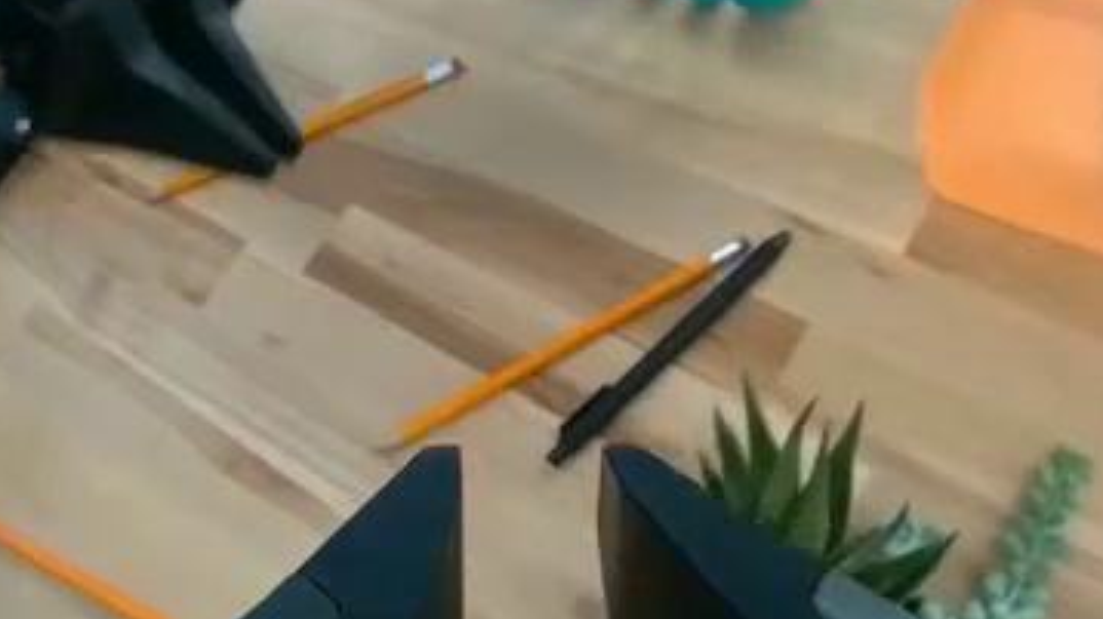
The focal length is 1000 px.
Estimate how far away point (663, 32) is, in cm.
49.9
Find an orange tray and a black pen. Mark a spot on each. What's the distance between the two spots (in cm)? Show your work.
Orange tray: pixel (1033, 93), depth ~ 43.0 cm
Black pen: pixel (623, 389), depth ~ 43.1 cm
Gap in the image plane ~ 22.0 cm
Depth gap = 43.1 - 43.0 = 0.1 cm
Straight-line distance = sqrt(gap in the image plane**2 + depth gap**2) = sqrt(22.0**2 + 0.1**2) = 22.0 cm
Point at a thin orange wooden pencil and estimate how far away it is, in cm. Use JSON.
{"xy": [445, 69], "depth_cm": 53.1}
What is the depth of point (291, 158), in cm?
33.4
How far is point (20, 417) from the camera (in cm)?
53.1
